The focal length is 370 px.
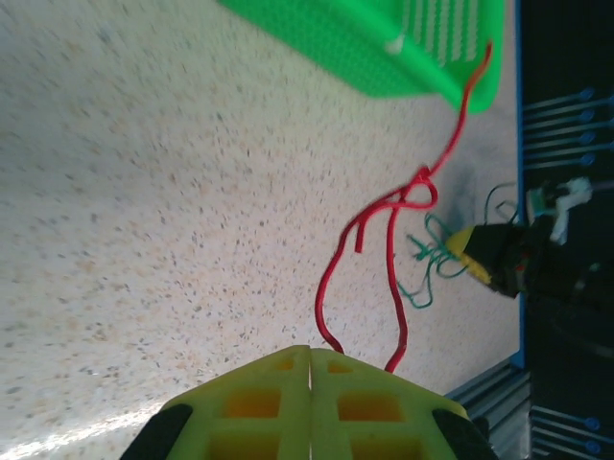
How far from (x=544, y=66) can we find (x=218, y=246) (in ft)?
2.350

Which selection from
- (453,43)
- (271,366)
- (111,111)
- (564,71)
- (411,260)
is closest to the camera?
(271,366)

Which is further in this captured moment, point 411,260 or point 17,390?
point 411,260

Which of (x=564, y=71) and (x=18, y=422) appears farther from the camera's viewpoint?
(x=564, y=71)

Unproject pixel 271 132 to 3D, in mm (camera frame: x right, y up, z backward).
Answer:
(-25, 68, -263)

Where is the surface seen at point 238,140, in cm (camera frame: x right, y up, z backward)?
(-4.5, 5.8, -24.5)

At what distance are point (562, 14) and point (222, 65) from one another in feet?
2.309

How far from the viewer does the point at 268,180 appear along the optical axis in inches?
10.28

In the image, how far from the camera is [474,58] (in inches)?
12.13

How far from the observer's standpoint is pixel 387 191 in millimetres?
361

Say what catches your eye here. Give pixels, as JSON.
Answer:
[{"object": "thin red cable", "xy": [392, 260]}]

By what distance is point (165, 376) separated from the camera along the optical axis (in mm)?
207

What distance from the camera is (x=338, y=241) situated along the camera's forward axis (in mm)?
310

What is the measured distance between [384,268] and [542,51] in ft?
1.948

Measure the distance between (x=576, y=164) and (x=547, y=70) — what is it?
7.12 inches

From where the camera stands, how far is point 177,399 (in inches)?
2.63

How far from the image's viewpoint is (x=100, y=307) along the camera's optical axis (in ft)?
0.607

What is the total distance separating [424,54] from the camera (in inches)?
8.63
